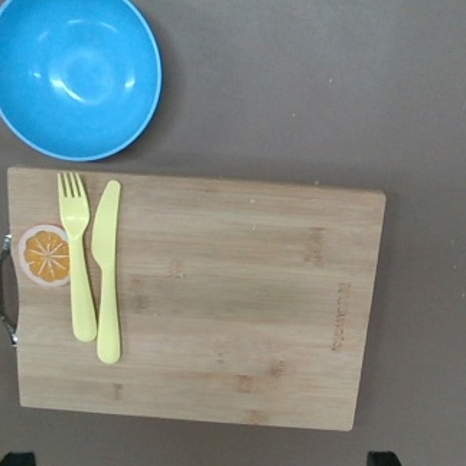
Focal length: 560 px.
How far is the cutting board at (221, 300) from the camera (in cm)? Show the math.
Actual size ≈ 32.5 cm
Edges: (18, 285), (370, 311)
Apparent size = √((370 − 18)² + (311 − 285)²) = 353 px
Depth = focal length × actual size ÷ apparent size = 560 × 32.5 ÷ 353 = 51.6 cm
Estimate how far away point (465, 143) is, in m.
0.481
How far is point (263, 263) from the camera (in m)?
0.502
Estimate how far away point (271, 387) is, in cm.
53.9
